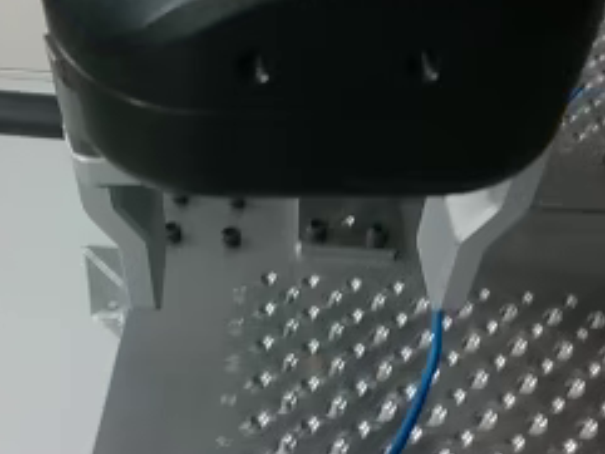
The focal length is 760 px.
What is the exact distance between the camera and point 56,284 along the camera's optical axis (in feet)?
4.28

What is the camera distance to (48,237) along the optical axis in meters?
1.39

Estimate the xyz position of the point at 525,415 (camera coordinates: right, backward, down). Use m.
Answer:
(0.090, -0.316, 0.076)

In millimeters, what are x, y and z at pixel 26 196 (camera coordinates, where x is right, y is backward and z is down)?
(-545, -1472, -60)

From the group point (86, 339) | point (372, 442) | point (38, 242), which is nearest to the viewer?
point (372, 442)

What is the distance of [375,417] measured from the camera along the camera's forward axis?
30.6cm

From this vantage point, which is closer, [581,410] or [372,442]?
[372,442]

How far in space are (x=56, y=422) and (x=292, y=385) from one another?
877 mm

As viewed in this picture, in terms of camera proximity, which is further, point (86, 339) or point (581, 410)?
point (86, 339)

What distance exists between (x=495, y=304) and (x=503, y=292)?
0.40 inches

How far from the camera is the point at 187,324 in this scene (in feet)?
1.10

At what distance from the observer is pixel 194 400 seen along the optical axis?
0.997 feet

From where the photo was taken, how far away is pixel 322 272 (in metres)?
0.37

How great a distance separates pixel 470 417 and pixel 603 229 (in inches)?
5.96

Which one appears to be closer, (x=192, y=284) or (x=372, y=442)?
(x=372, y=442)

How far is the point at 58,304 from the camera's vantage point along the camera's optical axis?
126.7cm

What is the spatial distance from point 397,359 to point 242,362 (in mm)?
68

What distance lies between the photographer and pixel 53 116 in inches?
19.81

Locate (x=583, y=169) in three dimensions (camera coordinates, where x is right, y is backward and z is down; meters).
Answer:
(0.158, -0.450, -0.032)

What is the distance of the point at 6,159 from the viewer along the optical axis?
1.56m

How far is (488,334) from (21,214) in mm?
1253

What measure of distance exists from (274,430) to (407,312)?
9.0cm

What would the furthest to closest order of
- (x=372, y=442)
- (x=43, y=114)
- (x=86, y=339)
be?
(x=86, y=339) → (x=43, y=114) → (x=372, y=442)
